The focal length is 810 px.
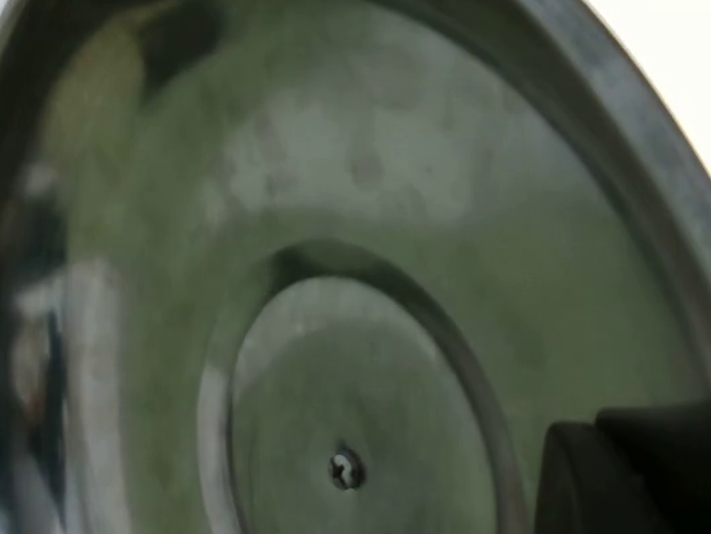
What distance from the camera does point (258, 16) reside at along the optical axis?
0.170m

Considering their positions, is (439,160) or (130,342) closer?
(439,160)

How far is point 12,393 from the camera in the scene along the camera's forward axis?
231 millimetres

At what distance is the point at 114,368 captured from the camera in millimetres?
234

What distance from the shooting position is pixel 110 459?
23.6 centimetres

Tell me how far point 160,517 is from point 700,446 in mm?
172

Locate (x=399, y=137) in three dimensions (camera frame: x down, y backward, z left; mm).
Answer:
(-27, -167, -9)

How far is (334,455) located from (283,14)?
105 millimetres

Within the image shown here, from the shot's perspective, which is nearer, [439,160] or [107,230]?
[439,160]

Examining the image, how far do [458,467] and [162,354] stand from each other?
9.5 cm

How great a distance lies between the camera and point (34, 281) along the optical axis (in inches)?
8.95

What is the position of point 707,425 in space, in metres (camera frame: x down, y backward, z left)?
(0.019, -0.098, -0.042)

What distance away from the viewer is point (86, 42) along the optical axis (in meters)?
0.187

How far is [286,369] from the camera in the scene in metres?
0.211

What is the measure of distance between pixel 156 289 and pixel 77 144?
1.78 inches

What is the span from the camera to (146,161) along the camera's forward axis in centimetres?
21.0

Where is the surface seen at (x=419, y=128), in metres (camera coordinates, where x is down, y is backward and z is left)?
(-0.028, -0.161, -0.013)

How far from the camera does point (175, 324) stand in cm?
22.8

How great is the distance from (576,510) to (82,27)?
0.495ft
